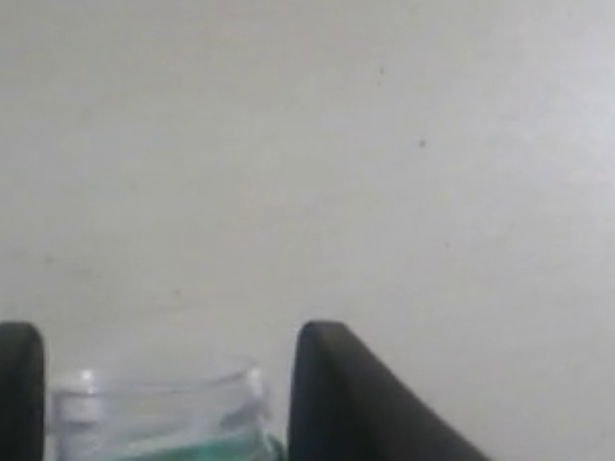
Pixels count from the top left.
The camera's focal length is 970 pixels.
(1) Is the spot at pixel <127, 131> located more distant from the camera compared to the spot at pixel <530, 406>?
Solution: No
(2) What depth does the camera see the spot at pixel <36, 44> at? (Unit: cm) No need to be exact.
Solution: 14 cm
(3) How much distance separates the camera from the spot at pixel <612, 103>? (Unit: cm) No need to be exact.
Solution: 22 cm
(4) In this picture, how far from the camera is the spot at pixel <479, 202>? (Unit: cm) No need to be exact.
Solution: 20 cm
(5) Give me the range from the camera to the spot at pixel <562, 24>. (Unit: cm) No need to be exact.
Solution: 21 cm
